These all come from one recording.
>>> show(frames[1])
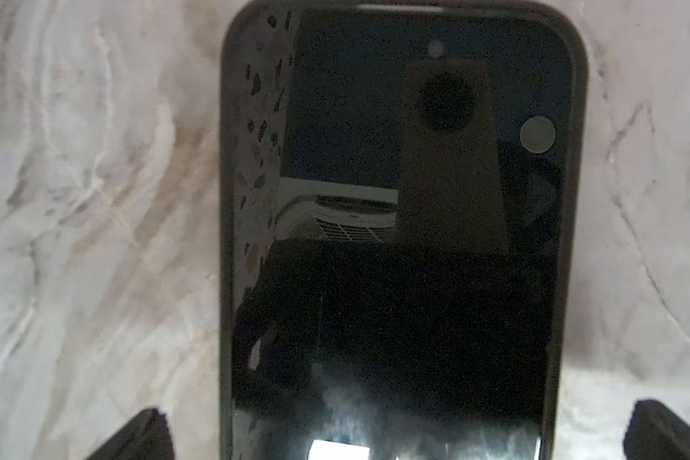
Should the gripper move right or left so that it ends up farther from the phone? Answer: left
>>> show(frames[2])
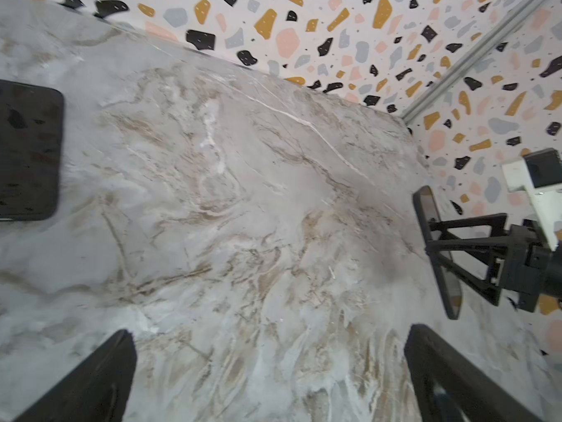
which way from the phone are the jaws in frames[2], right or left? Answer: right
